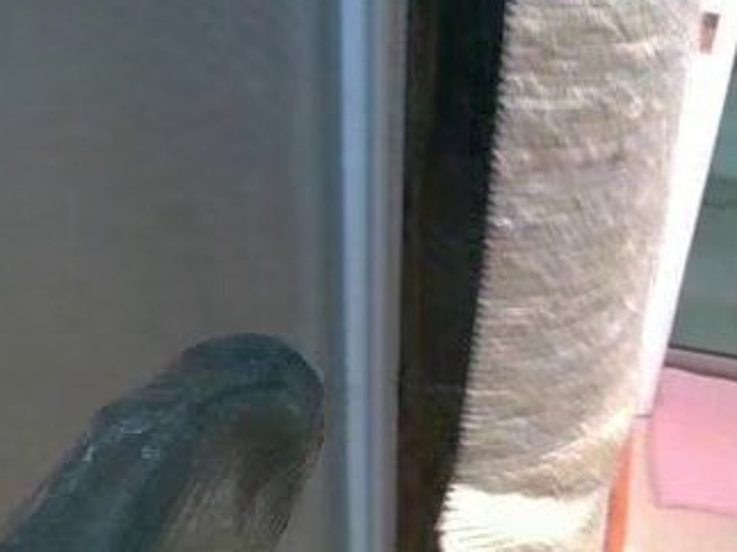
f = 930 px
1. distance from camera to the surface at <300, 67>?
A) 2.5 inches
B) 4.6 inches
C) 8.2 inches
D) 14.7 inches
B)
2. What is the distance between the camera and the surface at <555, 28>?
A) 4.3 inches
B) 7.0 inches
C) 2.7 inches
A)
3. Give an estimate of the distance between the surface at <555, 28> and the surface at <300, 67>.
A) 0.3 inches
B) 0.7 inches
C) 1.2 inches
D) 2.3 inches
C)
